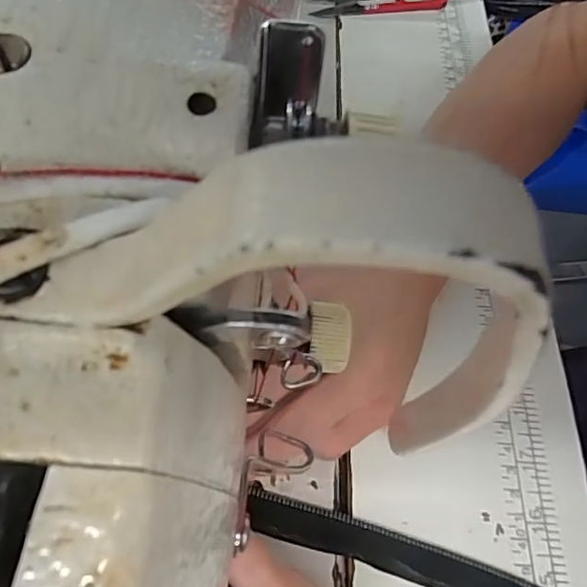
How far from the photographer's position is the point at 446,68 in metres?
0.367

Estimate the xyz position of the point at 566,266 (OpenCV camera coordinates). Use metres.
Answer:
(0.515, -0.060, 1.051)

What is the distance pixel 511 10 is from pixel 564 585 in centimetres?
73.1

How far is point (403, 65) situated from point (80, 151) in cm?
35.1

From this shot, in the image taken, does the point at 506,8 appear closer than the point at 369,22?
No

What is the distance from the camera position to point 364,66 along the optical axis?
1.194ft

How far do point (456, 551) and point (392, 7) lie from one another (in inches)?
13.64

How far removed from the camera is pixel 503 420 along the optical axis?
0.281 metres

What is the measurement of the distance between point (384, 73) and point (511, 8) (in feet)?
1.651

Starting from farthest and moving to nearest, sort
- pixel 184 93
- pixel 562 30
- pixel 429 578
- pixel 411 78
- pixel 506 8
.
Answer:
pixel 506 8 > pixel 411 78 > pixel 562 30 > pixel 429 578 > pixel 184 93

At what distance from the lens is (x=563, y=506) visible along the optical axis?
0.272 meters

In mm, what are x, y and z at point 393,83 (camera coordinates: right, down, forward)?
(69, -146, 360)

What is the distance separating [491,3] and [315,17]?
479mm

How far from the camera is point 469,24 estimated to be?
0.388 meters

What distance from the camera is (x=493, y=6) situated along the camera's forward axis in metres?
0.723

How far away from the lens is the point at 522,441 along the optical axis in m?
0.279

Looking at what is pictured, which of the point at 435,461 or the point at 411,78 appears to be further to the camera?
the point at 411,78

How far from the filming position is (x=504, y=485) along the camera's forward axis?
271mm

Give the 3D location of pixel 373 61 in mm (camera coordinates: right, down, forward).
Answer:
(56, -165, 366)

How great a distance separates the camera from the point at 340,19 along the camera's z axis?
37.7 cm

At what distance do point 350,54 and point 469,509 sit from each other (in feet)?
0.942

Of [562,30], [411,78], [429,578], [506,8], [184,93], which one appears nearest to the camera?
[184,93]

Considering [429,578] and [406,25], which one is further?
[406,25]
